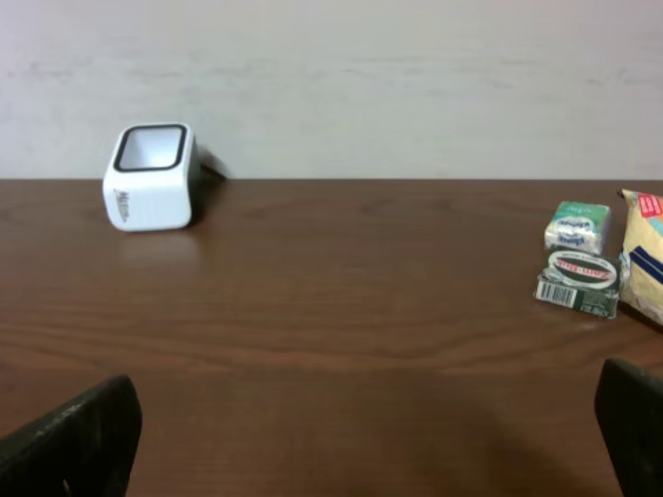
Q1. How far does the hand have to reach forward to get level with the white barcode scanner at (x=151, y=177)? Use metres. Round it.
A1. 0.38 meters

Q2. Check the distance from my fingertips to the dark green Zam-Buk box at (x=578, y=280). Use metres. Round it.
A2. 0.34 meters

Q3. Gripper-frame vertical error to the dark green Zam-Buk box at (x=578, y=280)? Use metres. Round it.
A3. 0.11 meters down

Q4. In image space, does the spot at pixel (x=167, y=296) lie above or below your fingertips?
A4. above

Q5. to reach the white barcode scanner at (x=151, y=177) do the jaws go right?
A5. no

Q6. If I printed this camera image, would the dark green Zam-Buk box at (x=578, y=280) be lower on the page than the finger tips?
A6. no

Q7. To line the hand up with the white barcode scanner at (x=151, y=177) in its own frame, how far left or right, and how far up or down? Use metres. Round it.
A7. 0.22 meters left / 0.06 meters down

